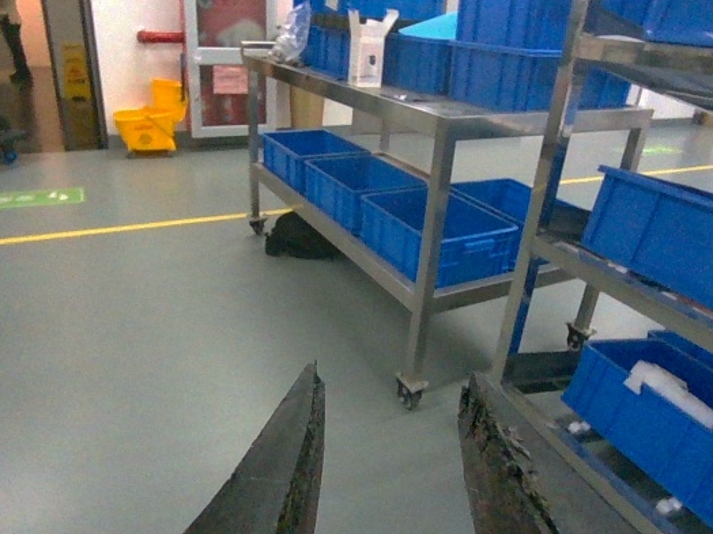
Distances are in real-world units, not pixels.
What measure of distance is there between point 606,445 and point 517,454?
4.770 feet

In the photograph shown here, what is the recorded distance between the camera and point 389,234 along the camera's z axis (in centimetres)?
169.4

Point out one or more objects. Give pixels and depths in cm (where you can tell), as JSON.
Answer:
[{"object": "blue box", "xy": [418, 61], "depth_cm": 177.0}, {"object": "shelf", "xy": [561, 155], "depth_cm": 113.2}, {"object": "person", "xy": [0, 6]}]

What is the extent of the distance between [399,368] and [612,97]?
1.082 meters

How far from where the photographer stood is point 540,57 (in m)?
1.420

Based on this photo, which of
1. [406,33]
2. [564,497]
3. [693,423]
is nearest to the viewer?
[564,497]

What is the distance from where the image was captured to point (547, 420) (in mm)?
1267

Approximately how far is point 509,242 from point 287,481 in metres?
1.644

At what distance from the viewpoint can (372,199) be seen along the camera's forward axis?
6.116 ft

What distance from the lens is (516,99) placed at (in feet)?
4.866

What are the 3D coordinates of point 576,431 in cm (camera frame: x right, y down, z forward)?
(49.7, 37.5, 125.2)

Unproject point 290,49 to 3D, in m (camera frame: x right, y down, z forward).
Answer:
(-0.277, -0.906, 2.251)

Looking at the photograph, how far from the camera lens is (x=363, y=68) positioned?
5.942 ft

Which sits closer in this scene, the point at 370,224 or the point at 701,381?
the point at 701,381

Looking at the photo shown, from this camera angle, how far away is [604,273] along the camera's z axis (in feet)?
3.458

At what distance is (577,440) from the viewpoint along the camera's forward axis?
1.265 meters

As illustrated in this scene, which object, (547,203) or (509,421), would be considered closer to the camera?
(509,421)

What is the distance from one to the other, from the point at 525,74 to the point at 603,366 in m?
0.766
